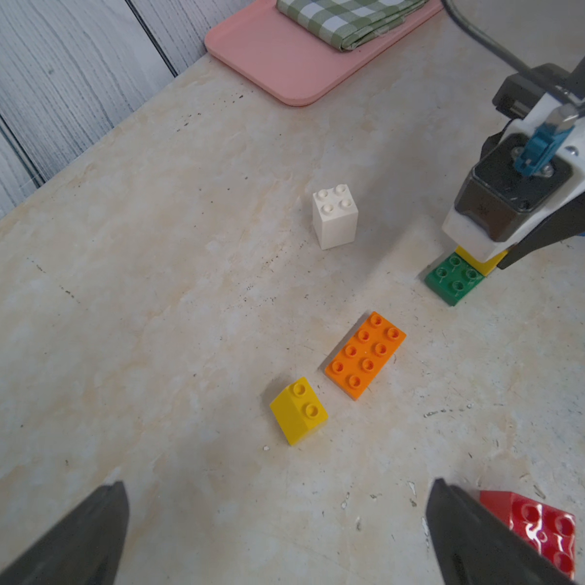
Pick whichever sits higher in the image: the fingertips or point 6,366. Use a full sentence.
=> In the image, point 6,366 appears higher than the fingertips.
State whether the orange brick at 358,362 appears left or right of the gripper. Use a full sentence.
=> Relative to the gripper, the orange brick at 358,362 is on the right.
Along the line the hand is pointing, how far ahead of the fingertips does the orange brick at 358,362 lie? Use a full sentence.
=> The gripper's remaining advance to be level with the orange brick at 358,362 is 14.0 centimeters.
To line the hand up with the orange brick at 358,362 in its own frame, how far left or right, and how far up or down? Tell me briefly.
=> Go 7.1 centimeters right and 6.0 centimeters down.
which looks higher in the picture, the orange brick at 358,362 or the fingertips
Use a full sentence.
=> In the picture, the orange brick at 358,362 appears higher than the fingertips.
